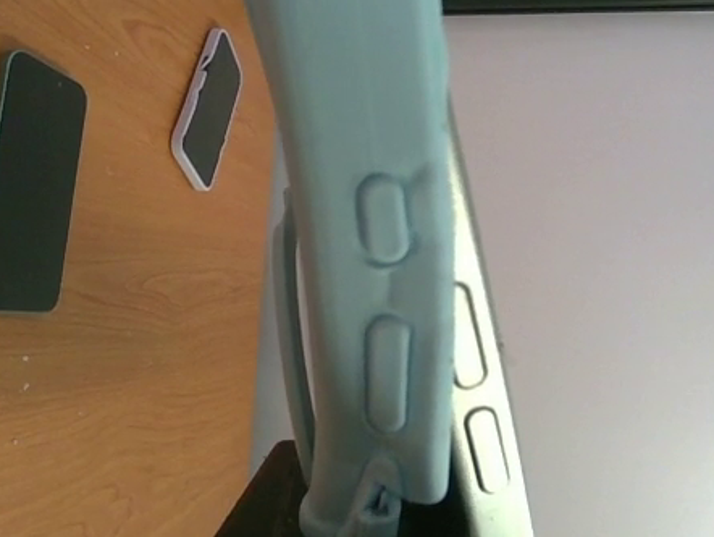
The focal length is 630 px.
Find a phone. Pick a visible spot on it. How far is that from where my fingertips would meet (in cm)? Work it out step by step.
Where the fingertips would meet: at (338, 479), depth: about 9.5 cm
Phone: at (34, 136), depth: about 36.7 cm
Forward = object depth - fingertip depth = 36.7 - 9.5 = 27.2 cm
Right of the fingertips: about -17.3 cm
Down from the fingertips: about -10.0 cm
Straight-line distance = sqrt(forward^2 + right^2 + down^2) = sqrt(27.2^2 + (-17.3)^2 + (-10.0)^2) = 33.8 cm
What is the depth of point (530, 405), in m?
0.772
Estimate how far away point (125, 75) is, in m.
0.471
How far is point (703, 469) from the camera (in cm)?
72.2
